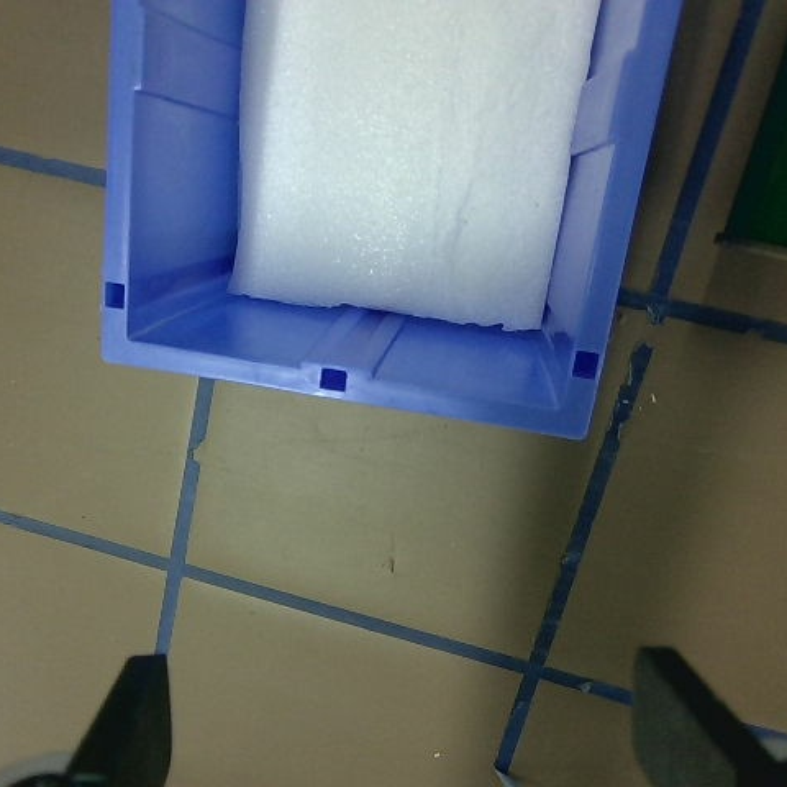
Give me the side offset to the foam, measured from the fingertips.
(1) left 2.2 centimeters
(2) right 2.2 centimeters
(2) right 2.2 centimeters
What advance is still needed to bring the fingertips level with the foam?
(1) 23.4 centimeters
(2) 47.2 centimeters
(1) 23.4 centimeters
